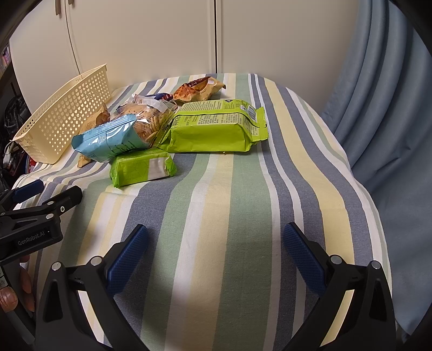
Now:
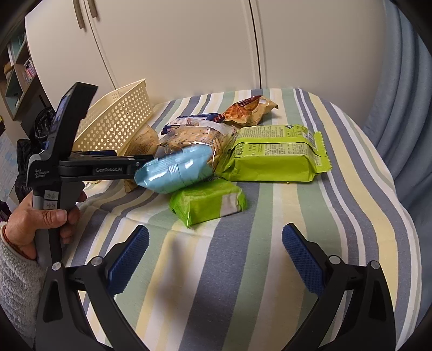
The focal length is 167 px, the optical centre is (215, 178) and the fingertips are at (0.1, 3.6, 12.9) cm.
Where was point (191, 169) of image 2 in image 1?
[116, 135]
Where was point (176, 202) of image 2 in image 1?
[112, 167]
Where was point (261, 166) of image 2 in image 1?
[195, 137]
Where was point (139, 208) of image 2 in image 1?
[85, 178]
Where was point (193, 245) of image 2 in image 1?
[119, 203]
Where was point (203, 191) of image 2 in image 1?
[134, 156]
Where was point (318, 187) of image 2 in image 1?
[257, 157]
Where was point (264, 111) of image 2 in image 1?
[211, 91]
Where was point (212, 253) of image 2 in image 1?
[134, 210]
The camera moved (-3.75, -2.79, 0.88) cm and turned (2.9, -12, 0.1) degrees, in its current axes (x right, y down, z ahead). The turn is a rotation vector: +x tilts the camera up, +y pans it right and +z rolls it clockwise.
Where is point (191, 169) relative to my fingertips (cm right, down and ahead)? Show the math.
Same point in image 1: (116, 135)
Lens distortion: too large to triangulate
Depth by eye ≈ 15.0 cm
Right of the camera = (x − centre x) × depth ÷ focal length = (191 − 215) × 15.0 ÷ 167 = -2.2 cm
Down from the camera = (y − centre y) × depth ÷ focal length = (169 − 178) × 15.0 ÷ 167 = -0.8 cm
Offset = (right, down, depth) − fingertips = (-2.2, -0.8, 15.0) − (0.1, 3.6, 12.9) = (-2.3, -4.4, 2.1) cm
Between the fingers? no
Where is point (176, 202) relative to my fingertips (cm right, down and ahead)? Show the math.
Same point in image 1: (112, 167)
Lens distortion: significant, but it mostly cancels in the depth
With the camera's turn undone = (112, 167) rotated by (-2.9, 12, -0.1) degrees = (155, 176)
Shift in y = 176 − 202 = -26 px
Pixels from centre = 176 − 178 = -2 px
Depth = (focal length × move down − pixels from centre × move ahead) ÷ shift = (167 × (-2.79) − (-2) × 0.88) ÷ (-26) = (-465.93 − (-1.76)) ÷ (-26) = -464.17 ÷ (-26) = 17.9 cm
Right of the camera = (x − centre x) × depth ÷ focal length = (176 − 215) × 17.9 ÷ 167 = -4.2 cm
Down from the camera = (y − centre y) × depth ÷ focal length = (202 − 178) × 17.9 ÷ 167 = 2.6 cm
Offset = (right, down, depth) − fingertips = (-4.2, 2.6, 17.9) − (0.1, 3.6, 12.9) = (-4.3, -1.0, 5.0) cm
Between the fingers? no
